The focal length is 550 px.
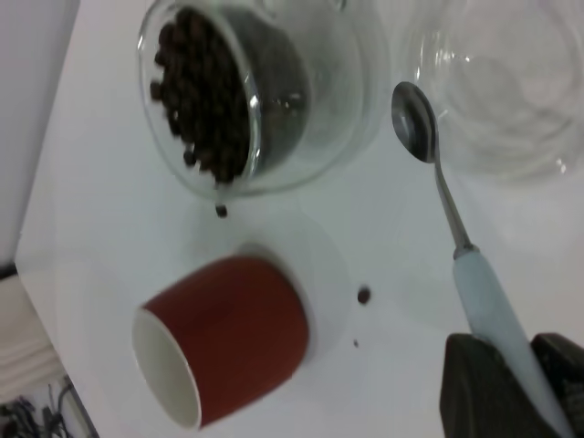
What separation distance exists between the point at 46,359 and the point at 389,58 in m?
0.903

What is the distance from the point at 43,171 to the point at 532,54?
0.608m

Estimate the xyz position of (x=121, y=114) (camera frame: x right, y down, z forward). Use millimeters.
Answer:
(-140, -92, 471)

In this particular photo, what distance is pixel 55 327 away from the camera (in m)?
0.853

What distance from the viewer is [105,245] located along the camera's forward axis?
595mm

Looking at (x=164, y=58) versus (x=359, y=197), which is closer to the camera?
(x=164, y=58)

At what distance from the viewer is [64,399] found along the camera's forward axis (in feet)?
4.489

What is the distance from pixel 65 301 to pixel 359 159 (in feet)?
2.005

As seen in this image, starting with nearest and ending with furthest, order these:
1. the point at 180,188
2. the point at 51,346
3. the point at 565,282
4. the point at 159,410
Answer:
the point at 565,282, the point at 180,188, the point at 159,410, the point at 51,346

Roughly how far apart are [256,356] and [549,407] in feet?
0.748

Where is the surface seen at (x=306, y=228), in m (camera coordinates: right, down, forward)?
(0.011, 0.003, 0.337)

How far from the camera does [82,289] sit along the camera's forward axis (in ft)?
2.294

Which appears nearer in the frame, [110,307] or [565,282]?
[565,282]

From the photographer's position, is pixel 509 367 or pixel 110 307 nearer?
pixel 509 367

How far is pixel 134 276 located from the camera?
560mm

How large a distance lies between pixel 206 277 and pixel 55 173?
0.386 m

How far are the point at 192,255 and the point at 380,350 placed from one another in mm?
194

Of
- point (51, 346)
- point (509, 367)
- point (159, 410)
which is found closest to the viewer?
point (509, 367)

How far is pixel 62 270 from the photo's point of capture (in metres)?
0.740

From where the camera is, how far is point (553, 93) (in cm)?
20.8

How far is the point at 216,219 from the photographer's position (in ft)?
1.344

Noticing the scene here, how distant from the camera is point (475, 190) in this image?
9.58 inches

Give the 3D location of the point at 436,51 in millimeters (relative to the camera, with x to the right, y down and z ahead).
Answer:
(63, -73, 237)
